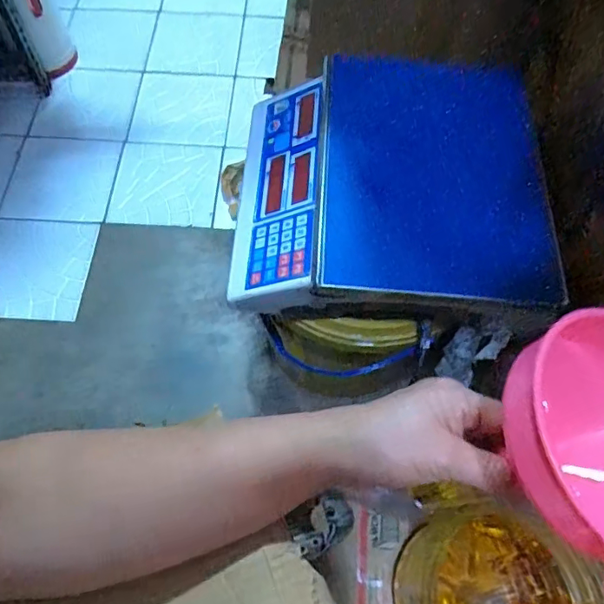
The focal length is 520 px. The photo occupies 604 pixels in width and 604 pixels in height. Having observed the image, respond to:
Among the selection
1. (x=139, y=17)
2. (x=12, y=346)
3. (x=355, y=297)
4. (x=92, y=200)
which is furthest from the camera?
(x=139, y=17)

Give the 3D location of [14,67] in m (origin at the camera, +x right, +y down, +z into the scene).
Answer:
(-0.566, -0.462, 1.019)

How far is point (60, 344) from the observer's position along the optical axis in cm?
87.5

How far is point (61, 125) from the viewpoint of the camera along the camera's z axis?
3.499ft

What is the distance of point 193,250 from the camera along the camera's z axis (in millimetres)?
970

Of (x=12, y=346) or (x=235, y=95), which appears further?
(x=235, y=95)

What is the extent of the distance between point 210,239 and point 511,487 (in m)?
0.64

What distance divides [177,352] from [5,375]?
0.28m

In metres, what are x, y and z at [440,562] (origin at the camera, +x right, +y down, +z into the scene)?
(0.183, 0.346, 0.699)

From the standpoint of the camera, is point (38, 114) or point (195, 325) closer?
point (195, 325)

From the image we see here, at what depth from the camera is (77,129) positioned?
106.8 cm

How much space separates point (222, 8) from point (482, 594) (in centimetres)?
127.7

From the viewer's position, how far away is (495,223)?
1.815 ft

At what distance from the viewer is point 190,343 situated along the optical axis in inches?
34.66

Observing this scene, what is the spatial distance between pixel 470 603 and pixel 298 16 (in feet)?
2.75

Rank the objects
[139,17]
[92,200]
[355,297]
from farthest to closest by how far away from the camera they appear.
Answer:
[139,17] → [92,200] → [355,297]

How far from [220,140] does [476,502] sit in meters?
0.78

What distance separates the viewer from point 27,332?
861 mm

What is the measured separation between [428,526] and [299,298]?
412 millimetres

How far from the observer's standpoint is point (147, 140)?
1042 mm

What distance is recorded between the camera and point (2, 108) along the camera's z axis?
1054 mm

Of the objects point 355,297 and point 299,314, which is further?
point 299,314

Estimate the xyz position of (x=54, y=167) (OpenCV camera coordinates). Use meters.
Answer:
(-0.515, -0.279, 1.078)
